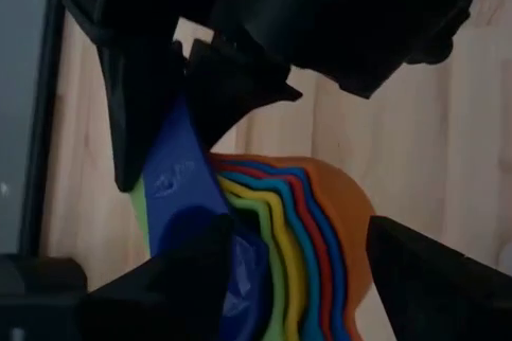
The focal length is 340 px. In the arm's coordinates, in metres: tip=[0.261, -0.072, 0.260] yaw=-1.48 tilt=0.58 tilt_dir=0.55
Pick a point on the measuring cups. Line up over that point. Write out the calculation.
Measuring cups: at (281, 241)
Where the gripper would land: (304, 231)
Gap right in the picture ≈ -0.005 m
Gap up in the picture ≈ -0.004 m
Picture right, in the arm's axes = (cos(yaw), sin(yaw)) = (cos(-1.48), sin(-1.48)) = (0.091, -0.996)
Picture up, in the arm's axes = (-sin(yaw), cos(yaw)) = (0.996, 0.091)
Move = gap right × picture right + gap up × picture up = -0.005 × (0.091, -0.996) + (-0.004) × (0.996, 0.091) = (-0.004, 0.005) m
Target = tip + move = (0.261, -0.072) + (-0.004, 0.005) = (0.257, -0.067) m
Length of the move = √((-0.004)² + 0.005²) = 0.006 m
Lined up to begin with (within 0.02 m)? 0.006 < 0.02, so yes
